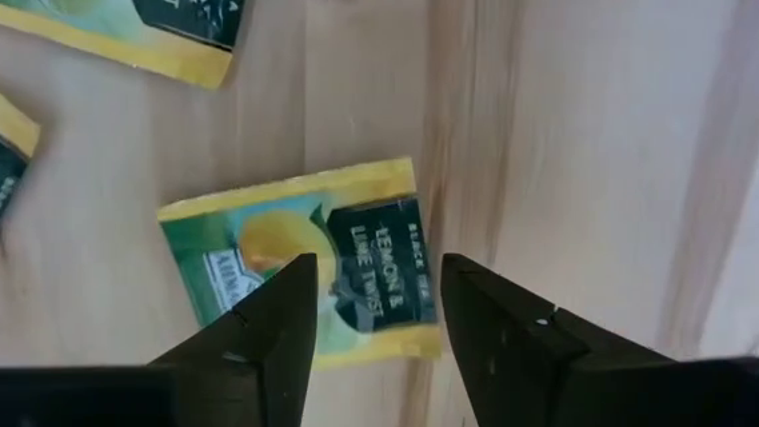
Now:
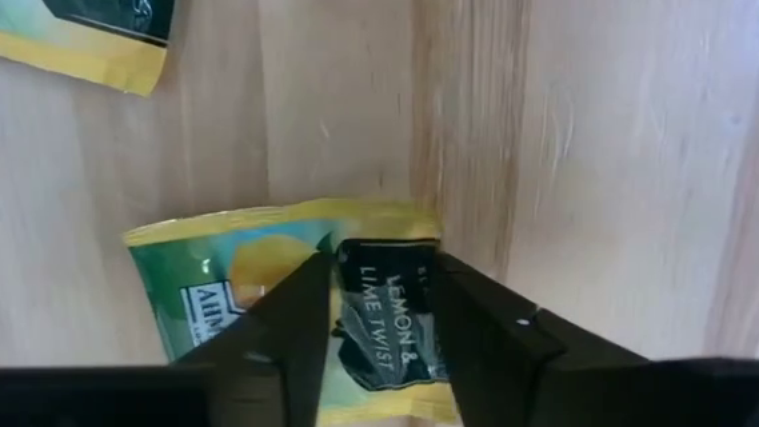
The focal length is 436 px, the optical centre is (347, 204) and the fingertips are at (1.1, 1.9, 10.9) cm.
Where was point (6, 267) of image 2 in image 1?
[81, 226]
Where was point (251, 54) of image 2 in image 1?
[297, 59]
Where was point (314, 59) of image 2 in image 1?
[347, 66]
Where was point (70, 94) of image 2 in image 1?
[145, 83]
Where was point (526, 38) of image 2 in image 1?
[518, 59]
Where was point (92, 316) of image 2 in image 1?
[147, 270]
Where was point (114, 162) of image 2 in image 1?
[179, 140]
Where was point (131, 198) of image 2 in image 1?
[190, 170]
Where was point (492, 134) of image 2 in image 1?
[489, 135]
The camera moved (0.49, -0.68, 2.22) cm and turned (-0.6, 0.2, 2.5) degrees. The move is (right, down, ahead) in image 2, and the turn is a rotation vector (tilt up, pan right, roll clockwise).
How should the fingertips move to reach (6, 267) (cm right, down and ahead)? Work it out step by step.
In image 1: (81, 226)
Lens distortion: small
With the camera's turn undone = (81, 226) rotated by (0.6, -0.2, -2.5) degrees = (80, 233)
Shift in x = 80 - 6 = 74 px
Pixels from centre = 80 - 347 = -267 px
Depth = (focal length × move right - pixels from centre × move ahead) / shift = (436 × 0.49 - (-267) × 2.22) / 74 = (213.64 - (-592.74)) / 74 = 806.38 / 74 = 10.9 cm
Right of the camera ≈ -8.7 cm
Down from the camera ≈ 1.6 cm
From the fingertips = (right, down, depth) - fingertips = (-8.7, 1.6, 10.9) - (1.1, 1.9, 10.9) = (-9.8, -0.3, 0.0) cm
Would closing now pinch that exact spot? no
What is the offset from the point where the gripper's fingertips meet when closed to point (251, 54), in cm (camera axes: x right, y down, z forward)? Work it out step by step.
In image 1: (297, 59)
Lens distortion: small
With the camera's turn undone = (297, 59) rotated by (0.6, -0.2, -2.5) degrees = (289, 56)
Shift in x = 289 - 251 = 38 px
Pixels from centre = 289 - 347 = -58 px
Depth = (focal length × move right - pixels from centre × move ahead) / shift = (436 × 0.49 - (-58) × 2.22) / 38 = (213.64 - (-128.76)) / 38 = 342.4 / 38 = 9.0 cm
Right of the camera = (x - centre x) × depth / focal length = (251 - 347) × 9.0 / 436 = -2.0 cm
Down from the camera = (y - centre y) × depth / focal length = (54 - 204) × 9.0 / 436 = -3.1 cm
From the fingertips = (right, down, depth) - fingertips = (-2.0, -3.1, 9.0) - (1.1, 1.9, 10.9) = (-3.1, -5.0, -1.9) cm
Would closing now pinch that exact spot? no
